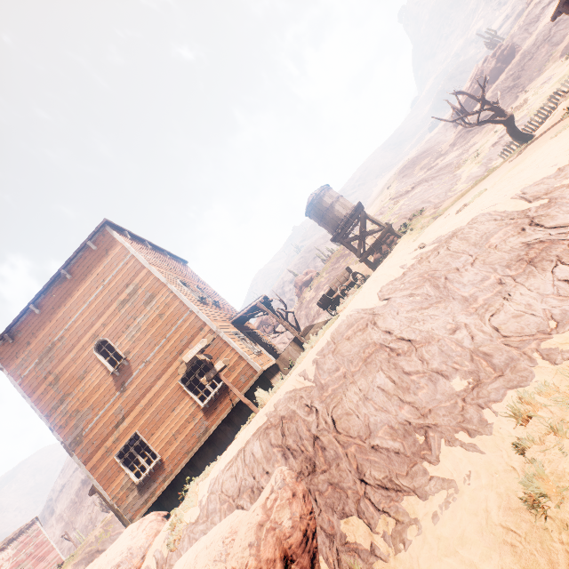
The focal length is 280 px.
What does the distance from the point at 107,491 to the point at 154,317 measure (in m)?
7.19

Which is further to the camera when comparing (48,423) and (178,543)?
(48,423)

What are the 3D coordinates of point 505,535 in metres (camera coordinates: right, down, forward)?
(2.12, 2.41, 2.72)

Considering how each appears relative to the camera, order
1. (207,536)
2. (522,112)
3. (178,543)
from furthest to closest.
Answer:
(522,112)
(178,543)
(207,536)

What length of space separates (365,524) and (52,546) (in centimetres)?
4976

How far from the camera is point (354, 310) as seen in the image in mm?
6527

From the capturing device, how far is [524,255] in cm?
454

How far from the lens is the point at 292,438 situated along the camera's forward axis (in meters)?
5.59

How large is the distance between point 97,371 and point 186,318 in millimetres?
4582

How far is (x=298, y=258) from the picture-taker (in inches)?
2881

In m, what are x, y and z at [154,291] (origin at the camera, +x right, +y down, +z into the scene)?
(-5.84, 0.30, 12.76)

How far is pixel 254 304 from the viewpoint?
15.0m

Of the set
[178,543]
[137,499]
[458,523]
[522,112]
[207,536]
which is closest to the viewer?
[458,523]

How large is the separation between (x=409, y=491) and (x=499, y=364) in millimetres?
2157

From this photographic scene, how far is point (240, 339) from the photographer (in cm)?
1391

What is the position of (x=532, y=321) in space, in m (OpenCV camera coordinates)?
(3.45, 0.51, 3.95)

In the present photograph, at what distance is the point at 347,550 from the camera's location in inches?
158

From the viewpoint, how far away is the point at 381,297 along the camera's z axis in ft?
20.0

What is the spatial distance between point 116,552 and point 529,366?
32.7 feet

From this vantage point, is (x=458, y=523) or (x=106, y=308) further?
(x=106, y=308)

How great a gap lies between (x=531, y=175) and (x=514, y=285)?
293 cm

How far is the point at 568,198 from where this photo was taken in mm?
4613
